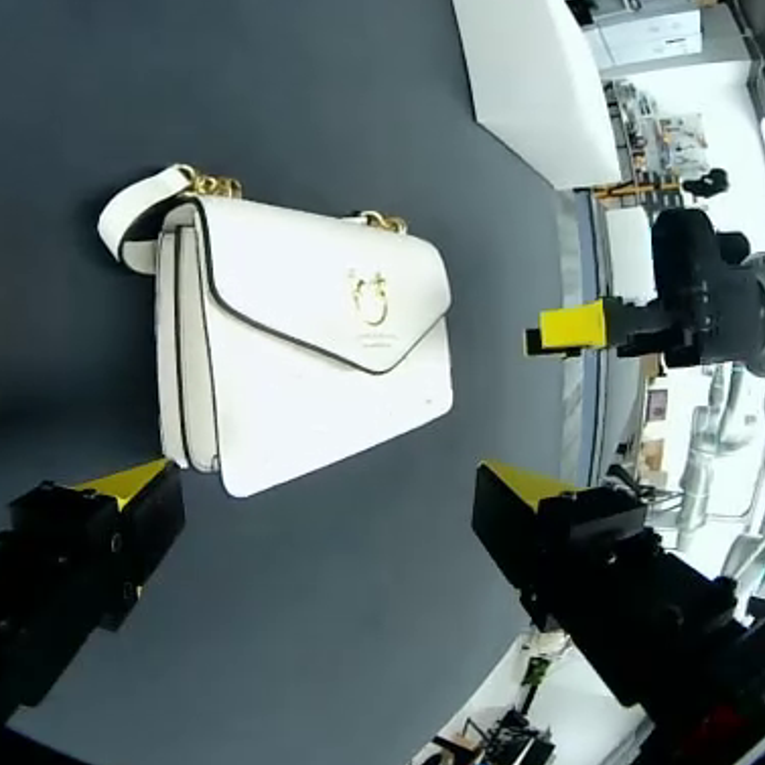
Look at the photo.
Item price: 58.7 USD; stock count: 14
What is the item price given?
58.7 USD
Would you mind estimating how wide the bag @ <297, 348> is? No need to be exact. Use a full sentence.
The real-world width of the bag @ <297, 348> is close to 14cm.
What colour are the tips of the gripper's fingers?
The tips are yellow and black.
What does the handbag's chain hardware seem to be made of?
It seems to be made of shiny metal.
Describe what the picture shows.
A white handbag with gold-coloured hardware lies on a dark grey surface in front of black and yellow gripper fingers, with a cluttered workshop in the background.
